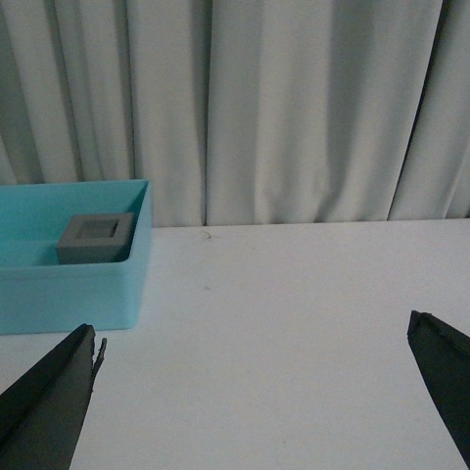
| TCP lateral offset to the square-recess cube at pixel (94, 237) | 15.3 cm left. |
| the square-recess cube at pixel (94, 237) depth value | 50.8 cm. |
